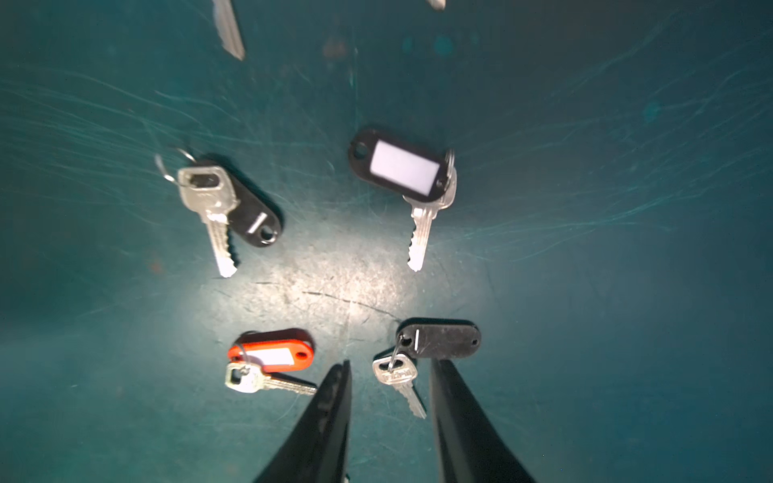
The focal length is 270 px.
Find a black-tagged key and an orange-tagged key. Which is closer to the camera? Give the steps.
Black-tagged key: pixel (390, 163), depth: about 12.7 cm
Orange-tagged key: pixel (288, 354), depth: about 15.3 cm
Comparison: 12.7 < 15.3
Closer: black-tagged key
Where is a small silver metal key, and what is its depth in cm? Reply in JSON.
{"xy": [404, 373], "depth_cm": 16.2}
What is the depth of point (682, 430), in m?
0.18
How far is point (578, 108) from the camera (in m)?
0.12
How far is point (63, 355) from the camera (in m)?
0.15
